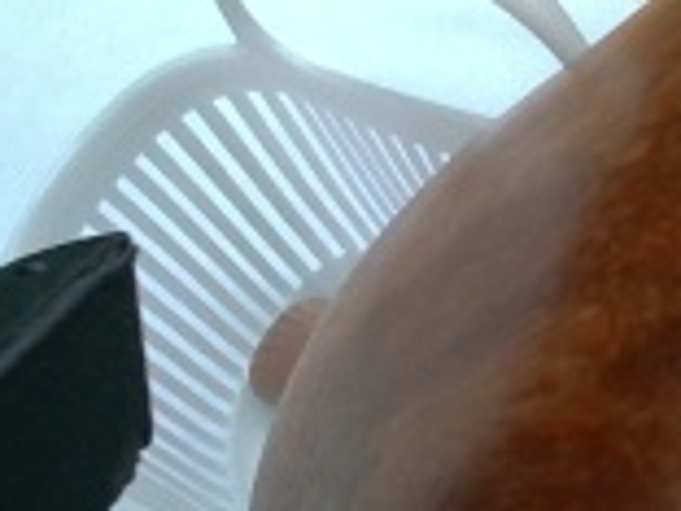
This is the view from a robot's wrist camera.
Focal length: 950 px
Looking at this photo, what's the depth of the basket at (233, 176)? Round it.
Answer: Approximately 0.24 metres.
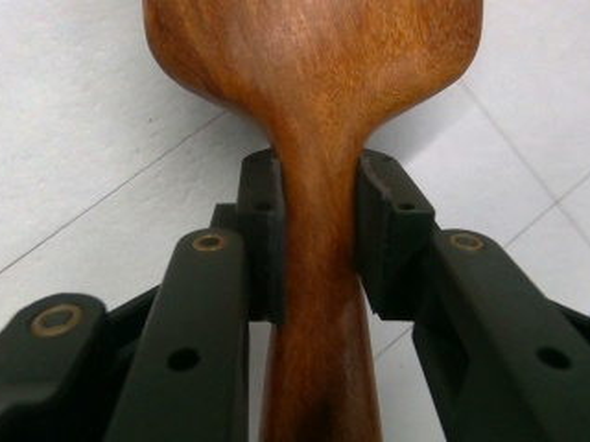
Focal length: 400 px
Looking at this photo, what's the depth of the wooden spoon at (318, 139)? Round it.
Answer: Approximately 0.10 metres.
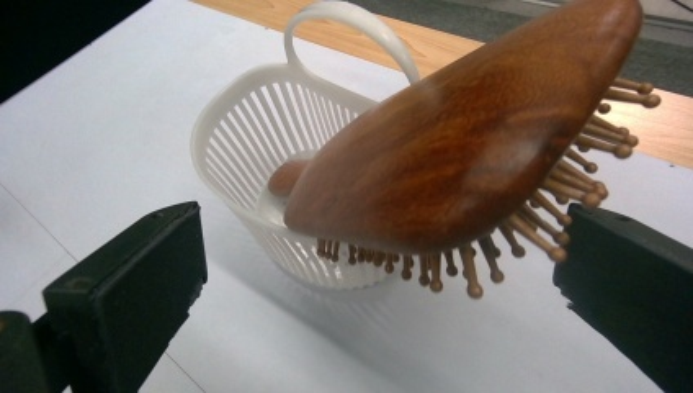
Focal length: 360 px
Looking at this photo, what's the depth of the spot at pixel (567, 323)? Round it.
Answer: Approximately 0.21 metres.
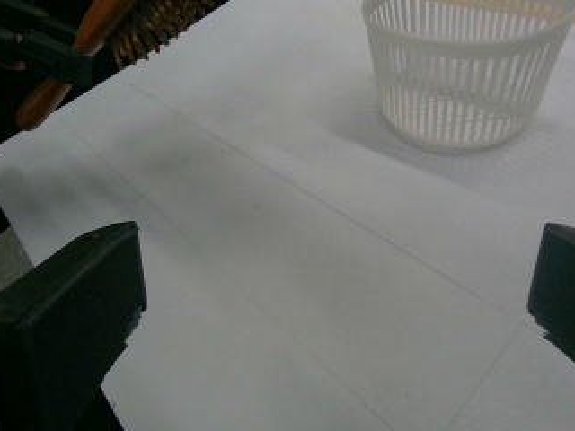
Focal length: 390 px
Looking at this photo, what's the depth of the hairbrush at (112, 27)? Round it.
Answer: Approximately 0.23 metres.
